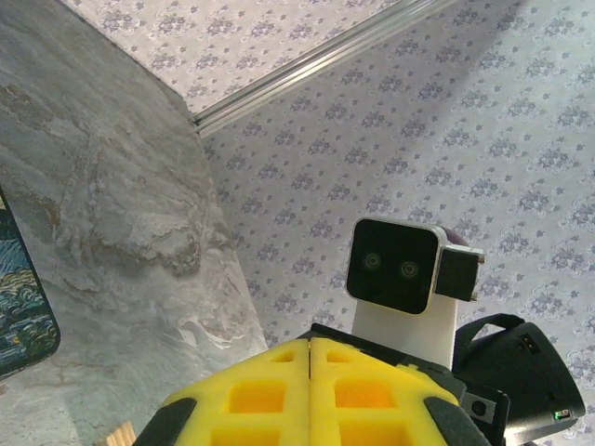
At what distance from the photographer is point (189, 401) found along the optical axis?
62 mm

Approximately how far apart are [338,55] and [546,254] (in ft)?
1.92

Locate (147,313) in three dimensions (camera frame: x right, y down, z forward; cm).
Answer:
(-18.1, 10.5, 42.5)

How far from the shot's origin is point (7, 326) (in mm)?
197

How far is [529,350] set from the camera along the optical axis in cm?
21.0

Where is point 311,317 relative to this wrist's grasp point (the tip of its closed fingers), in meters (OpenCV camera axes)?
(0.019, 0.158, 0.660)

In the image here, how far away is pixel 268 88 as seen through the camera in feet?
2.79

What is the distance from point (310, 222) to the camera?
78.9 cm

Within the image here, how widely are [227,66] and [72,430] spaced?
27.66 inches

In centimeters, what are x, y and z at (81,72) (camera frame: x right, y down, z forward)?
(-30.6, -20.9, 49.9)

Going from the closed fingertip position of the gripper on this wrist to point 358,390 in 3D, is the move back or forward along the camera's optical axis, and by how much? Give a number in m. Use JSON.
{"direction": "back", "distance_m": 0.022}

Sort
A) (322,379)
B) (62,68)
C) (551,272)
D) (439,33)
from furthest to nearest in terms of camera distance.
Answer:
(439,33) > (551,272) > (62,68) > (322,379)

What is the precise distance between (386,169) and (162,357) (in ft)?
1.80

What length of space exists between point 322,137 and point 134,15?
41.9 cm

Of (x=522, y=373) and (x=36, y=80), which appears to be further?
(x=36, y=80)

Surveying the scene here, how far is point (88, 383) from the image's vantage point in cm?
32.1

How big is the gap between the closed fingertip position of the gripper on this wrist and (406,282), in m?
0.09

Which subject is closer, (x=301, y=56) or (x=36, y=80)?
(x=36, y=80)

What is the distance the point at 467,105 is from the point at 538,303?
39.6 cm

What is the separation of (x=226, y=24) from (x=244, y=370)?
73.9cm

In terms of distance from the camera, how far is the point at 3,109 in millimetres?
357

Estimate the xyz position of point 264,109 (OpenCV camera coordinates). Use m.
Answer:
(-0.090, -0.274, 0.872)

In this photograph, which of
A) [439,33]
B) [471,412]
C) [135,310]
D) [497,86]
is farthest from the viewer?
[439,33]

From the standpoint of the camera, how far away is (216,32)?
2.249 ft

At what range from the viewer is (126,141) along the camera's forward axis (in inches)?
21.02

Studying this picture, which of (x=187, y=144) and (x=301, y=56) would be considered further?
(x=301, y=56)

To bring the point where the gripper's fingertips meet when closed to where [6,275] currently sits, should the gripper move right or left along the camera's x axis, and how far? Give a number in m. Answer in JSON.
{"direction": "left", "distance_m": 0.172}
